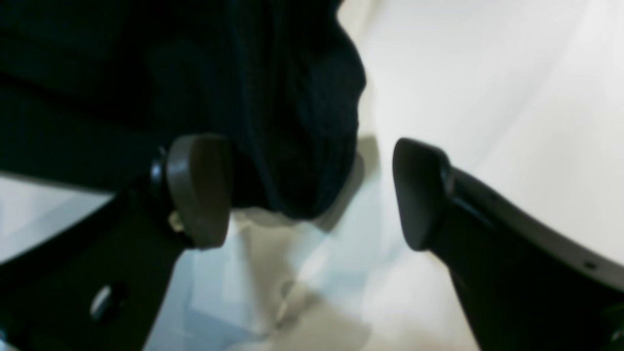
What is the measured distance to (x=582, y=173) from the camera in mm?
159

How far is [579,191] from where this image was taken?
16.1cm

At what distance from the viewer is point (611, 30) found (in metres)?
0.146

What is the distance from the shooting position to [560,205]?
0.161 metres

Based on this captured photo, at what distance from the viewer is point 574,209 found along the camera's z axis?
0.533 feet

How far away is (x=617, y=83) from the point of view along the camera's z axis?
0.491ft
